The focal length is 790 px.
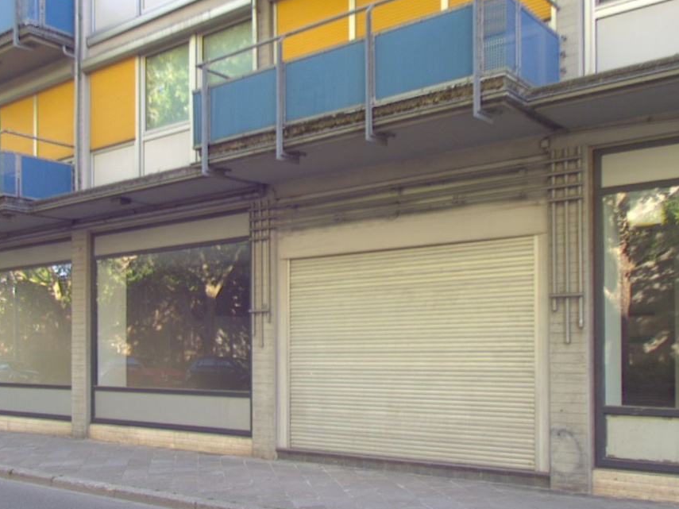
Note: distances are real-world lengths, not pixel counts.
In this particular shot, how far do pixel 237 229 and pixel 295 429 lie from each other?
9.29ft

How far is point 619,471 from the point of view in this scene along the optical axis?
790 cm

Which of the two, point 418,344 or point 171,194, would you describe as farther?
point 171,194

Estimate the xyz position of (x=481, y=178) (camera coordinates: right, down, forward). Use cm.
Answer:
(151, -78, 904)

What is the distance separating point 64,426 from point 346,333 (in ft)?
19.4

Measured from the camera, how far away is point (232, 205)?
1099cm

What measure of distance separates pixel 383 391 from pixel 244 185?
321cm

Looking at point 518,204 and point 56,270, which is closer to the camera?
point 518,204

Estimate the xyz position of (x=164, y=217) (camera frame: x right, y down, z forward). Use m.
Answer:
(-2.61, -0.55, 11.71)

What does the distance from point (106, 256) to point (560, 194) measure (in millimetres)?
7307

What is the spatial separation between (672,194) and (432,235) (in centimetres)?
240

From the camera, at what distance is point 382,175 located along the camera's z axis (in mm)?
9623

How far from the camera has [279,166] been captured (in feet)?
31.4

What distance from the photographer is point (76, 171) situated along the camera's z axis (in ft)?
42.2

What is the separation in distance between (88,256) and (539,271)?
7489 millimetres

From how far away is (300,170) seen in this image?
32.2ft

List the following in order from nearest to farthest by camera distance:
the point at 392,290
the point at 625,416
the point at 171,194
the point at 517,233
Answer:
1. the point at 625,416
2. the point at 517,233
3. the point at 392,290
4. the point at 171,194

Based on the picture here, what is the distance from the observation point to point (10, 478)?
9674mm

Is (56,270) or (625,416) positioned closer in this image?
(625,416)

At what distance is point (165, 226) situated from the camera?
11816 mm

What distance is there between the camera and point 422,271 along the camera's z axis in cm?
933

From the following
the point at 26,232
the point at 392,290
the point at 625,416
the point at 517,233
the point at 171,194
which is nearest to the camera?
the point at 625,416

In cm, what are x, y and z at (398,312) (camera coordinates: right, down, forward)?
(67, 67, 945)
